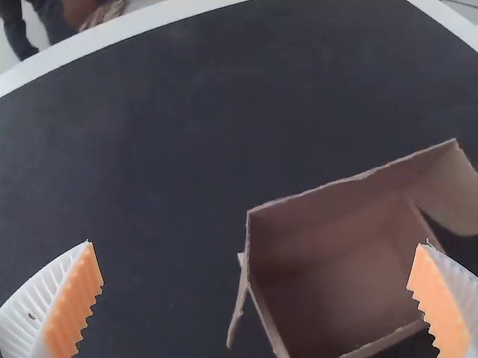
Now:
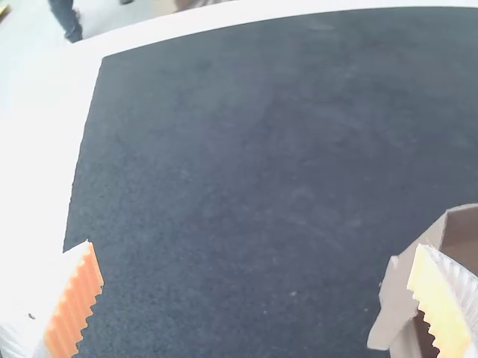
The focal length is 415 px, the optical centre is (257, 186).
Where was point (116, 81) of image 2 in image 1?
[3, 127]
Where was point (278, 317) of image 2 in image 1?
[160, 329]
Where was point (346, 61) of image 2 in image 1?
[205, 65]
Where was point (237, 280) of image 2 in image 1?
[120, 300]
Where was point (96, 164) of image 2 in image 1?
out of view
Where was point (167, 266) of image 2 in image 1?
hidden
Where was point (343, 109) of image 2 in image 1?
[202, 115]
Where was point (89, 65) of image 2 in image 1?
out of view
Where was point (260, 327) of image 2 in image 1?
[146, 341]
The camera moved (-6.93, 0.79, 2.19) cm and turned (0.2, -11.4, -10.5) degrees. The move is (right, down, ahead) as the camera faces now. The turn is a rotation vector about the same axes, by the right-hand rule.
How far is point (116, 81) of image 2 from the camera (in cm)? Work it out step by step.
In image 1: (3, 127)
Lens distortion: too large to triangulate
Depth by eye ~ 73.6 cm
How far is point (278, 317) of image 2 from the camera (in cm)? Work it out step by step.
In image 1: (160, 329)
Lens distortion: too large to triangulate
Depth by eye ~ 40.7 cm
